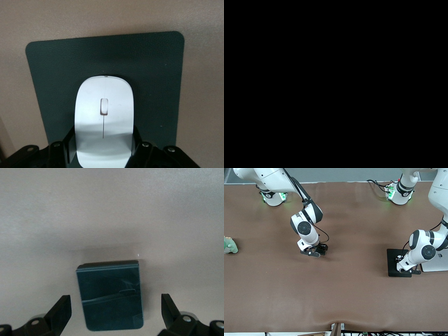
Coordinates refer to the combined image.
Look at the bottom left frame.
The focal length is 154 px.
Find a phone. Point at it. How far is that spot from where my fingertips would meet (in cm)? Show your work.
Where the fingertips would meet: pixel (116, 297), depth ≈ 16.4 cm
Phone: pixel (111, 294), depth ≈ 17.7 cm
Ahead = object depth - fingertip depth = 17.7 - 16.4 = 1.3 cm
Right of the fingertips ≈ -0.6 cm
Down from the fingertips ≈ 0.2 cm
Straight-line distance = sqrt(ahead^2 + right^2 + down^2) = sqrt(1.3^2 + (-0.6)^2 + 0.2^2) = 1.4 cm
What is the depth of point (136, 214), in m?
0.174
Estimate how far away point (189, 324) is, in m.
0.098
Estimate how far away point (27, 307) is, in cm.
20.3
